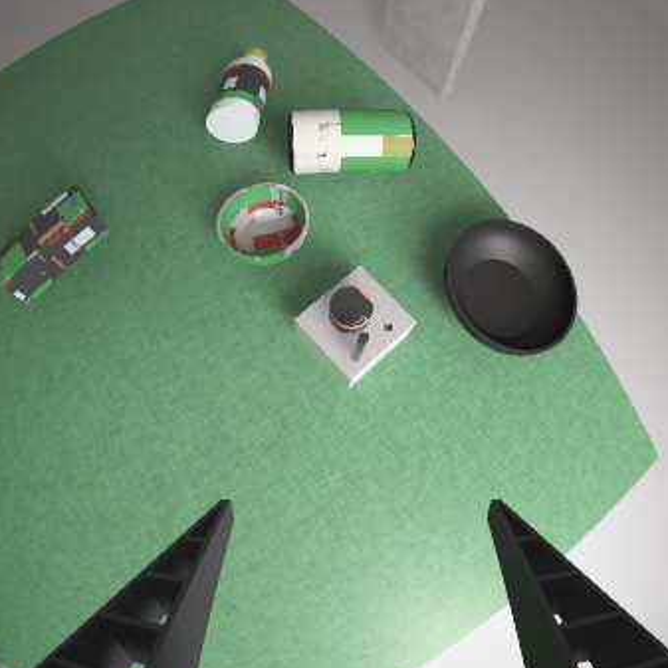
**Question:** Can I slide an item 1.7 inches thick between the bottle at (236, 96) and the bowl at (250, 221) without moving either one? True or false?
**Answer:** True

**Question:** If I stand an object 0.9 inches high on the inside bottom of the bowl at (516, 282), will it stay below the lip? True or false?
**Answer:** True

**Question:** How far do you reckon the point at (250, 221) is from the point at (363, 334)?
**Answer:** Approximately 7.6 inches

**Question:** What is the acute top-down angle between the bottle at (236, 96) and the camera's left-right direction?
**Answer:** Approximately 87 degrees

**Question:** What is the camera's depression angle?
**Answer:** Approximately 72 degrees

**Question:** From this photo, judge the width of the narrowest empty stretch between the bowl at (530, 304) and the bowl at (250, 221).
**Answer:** Approximately 4.9 inches

